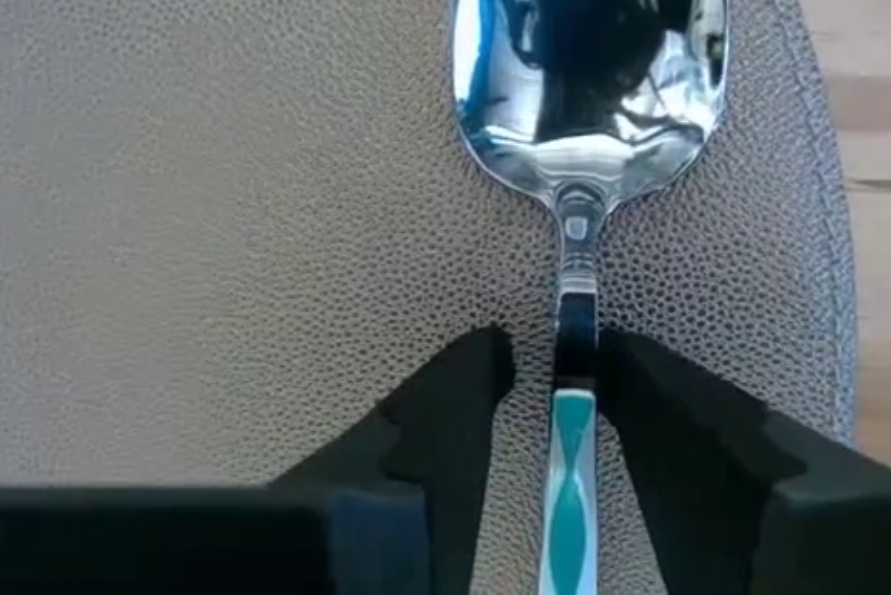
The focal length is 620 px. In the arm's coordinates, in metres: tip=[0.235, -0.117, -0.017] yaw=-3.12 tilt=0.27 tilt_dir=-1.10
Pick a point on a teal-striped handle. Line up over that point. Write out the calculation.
Teal-striped handle: pixel (572, 462)
Spot straight below the gripper: (564, 356)
Gap right in the picture ~ 0.002 m
Gap up in the picture ~ -0.014 m
Picture right, in the arm's axes = (cos(yaw), sin(yaw)) = (cos(-3.12), sin(-3.12)) = (-1.000, -0.022)
Picture up, in the arm's axes = (-sin(yaw), cos(yaw)) = (0.022, -1.000)
Move = gap right * picture right + gap up * picture up = 0.002 * (-1.000, -0.022) + (-0.014) * (0.022, -1.000) = (-0.002, 0.014) m
New position = tip + move = (0.235, -0.117) + (-0.002, 0.014) = (0.233, -0.103) m
Length of the move = sqrt((-0.002)**2 + 0.014**2) = 0.014 m
Lined up before the move (within 0.02 m)? 0.014 < 0.02, so yes
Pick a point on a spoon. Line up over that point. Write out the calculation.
Spoon: pixel (586, 41)
Spot straight below the gripper: (564, 356)
Gap right in the picture ~ 0.003 m
Gap up in the picture ~ 0.052 m
Picture right, in the arm's axes = (cos(yaw), sin(yaw)) = (cos(-3.12), sin(-3.12)) = (-1.000, -0.022)
Picture up, in the arm's axes = (-sin(yaw), cos(yaw)) = (0.022, -1.000)
Move = gap right * picture right + gap up * picture up = 0.003 * (-1.000, -0.022) + 0.052 * (0.022, -1.000) = (-0.002, -0.052) m
New position = tip + move = (0.235, -0.117) + (-0.002, -0.052) = (0.233, -0.169) m
Length of the move = sqrt((-0.002)**2 + (-0.052)**2) = 0.052 m
Lined up before the move (within 0.02 m)? 0.052 >= 0.02, so no
